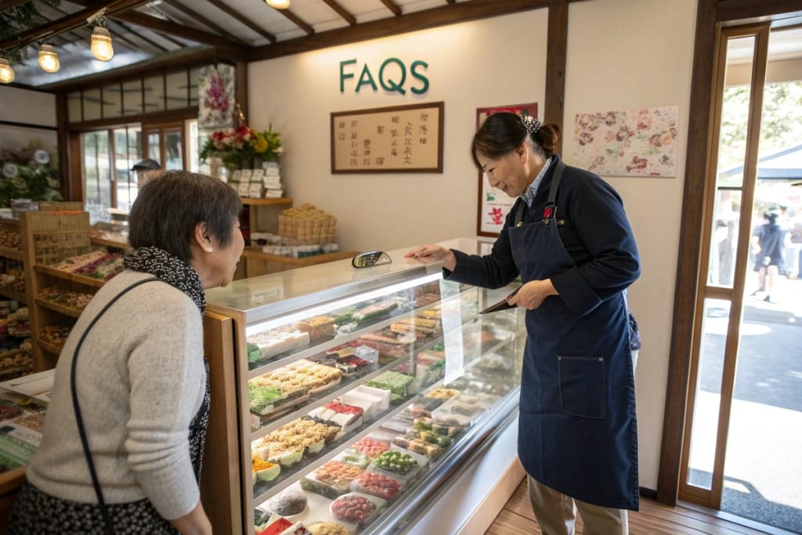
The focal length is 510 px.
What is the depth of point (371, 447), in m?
2.398
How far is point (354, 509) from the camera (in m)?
2.000
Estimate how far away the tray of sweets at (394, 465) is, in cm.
225.2
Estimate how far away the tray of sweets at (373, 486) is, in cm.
213.3
